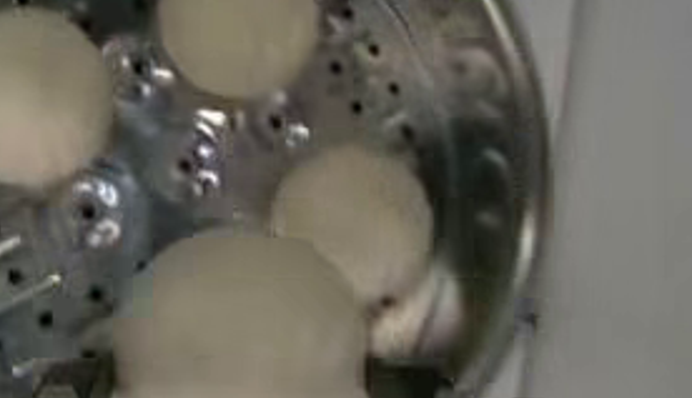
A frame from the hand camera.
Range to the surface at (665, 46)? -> 57.4 centimeters
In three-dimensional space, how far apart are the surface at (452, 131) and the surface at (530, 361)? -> 27.3 centimeters
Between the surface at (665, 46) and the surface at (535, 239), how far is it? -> 28.0 centimeters
